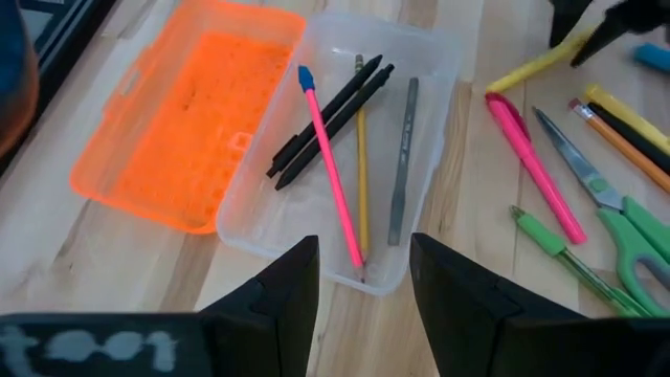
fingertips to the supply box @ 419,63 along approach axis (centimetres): 22.7
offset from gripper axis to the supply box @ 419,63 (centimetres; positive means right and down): (6.2, -6.1)
